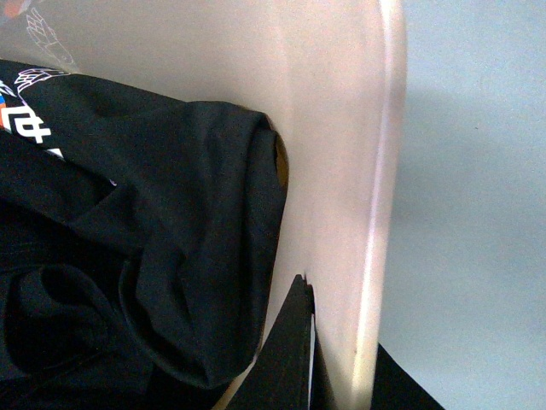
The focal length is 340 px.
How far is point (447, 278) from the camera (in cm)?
33.2
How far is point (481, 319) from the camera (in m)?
0.331
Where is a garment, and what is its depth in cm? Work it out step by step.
Position in the image: (105, 249)
Edge pixels: (142, 90), (142, 393)
Size in pixels = 393 - 90 = 303 px
Physical size: about 18.3 cm
Distance from the camera = focal length * physical size / size in pixels = 340 * 18.3 / 303 = 20.5 cm
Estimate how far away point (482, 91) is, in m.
0.336
